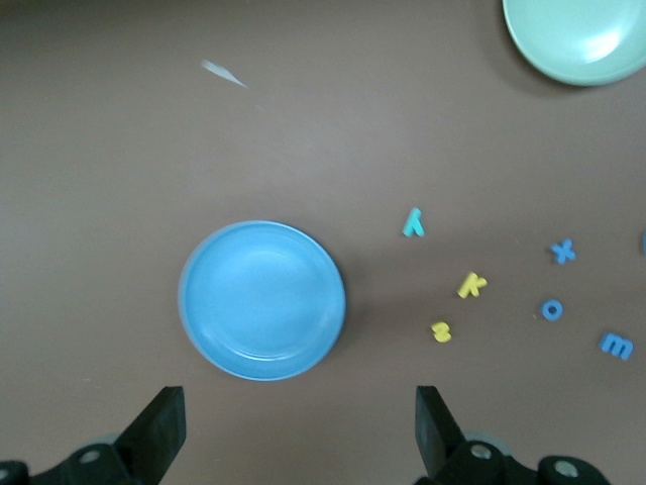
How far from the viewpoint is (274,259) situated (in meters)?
0.482

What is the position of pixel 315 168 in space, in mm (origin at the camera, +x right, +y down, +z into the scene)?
(-13, -95, 474)

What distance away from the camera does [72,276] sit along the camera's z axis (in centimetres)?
49.4

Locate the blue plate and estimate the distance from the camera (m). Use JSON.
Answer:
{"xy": [262, 300], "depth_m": 0.489}

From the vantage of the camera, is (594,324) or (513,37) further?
(594,324)

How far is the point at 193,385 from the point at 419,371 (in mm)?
295

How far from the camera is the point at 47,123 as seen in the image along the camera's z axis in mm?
471

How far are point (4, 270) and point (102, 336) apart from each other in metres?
0.148

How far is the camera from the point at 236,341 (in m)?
0.496

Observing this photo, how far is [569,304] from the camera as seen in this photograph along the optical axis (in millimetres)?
491

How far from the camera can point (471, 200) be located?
0.477m

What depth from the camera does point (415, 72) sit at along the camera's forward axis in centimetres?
45.9

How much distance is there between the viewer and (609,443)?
0.515m

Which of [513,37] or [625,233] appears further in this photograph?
[625,233]

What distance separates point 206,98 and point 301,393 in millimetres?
388

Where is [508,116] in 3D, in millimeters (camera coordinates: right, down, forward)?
(218, -155, 464)

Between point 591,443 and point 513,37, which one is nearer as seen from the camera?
point 513,37

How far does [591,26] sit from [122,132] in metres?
0.566
